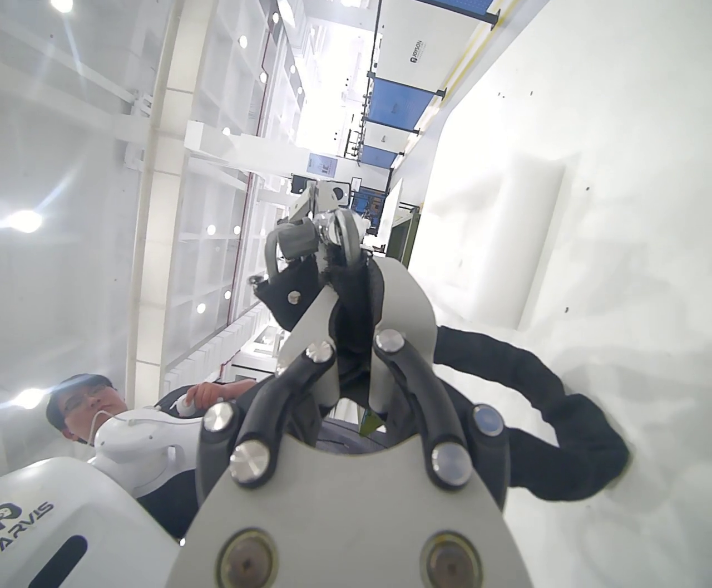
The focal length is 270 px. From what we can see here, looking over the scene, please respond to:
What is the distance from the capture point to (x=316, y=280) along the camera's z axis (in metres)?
0.13

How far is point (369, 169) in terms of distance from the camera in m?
5.61

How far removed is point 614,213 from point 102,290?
5277mm

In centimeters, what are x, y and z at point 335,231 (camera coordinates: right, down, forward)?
(-0.8, -2.2, 11.1)

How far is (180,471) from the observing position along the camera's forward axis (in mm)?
477

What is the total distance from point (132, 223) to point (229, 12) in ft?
12.50

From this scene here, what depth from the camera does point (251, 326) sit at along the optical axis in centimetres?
642.3

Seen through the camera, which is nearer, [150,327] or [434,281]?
[434,281]

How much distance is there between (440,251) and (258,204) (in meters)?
6.72

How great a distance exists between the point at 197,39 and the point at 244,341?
18.564 ft

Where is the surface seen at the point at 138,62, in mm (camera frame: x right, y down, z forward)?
(-3091, -3174, 3465)

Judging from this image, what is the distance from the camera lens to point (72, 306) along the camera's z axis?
337.2 centimetres

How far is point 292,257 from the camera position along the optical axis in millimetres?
116

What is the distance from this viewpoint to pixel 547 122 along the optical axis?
261 mm

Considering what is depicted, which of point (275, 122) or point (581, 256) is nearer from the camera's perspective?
point (581, 256)

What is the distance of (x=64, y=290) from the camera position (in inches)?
127.65

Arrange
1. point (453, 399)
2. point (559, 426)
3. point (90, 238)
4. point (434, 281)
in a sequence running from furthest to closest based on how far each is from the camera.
point (90, 238) > point (434, 281) > point (559, 426) > point (453, 399)

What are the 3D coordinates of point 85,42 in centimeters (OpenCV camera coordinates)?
(-326.7, -293.8, 276.3)

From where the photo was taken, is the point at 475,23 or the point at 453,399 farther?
the point at 475,23

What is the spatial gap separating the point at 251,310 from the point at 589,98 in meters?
7.03

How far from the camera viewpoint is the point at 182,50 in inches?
145.22

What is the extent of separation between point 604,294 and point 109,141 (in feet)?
17.02

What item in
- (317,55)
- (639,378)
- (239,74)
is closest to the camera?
(639,378)
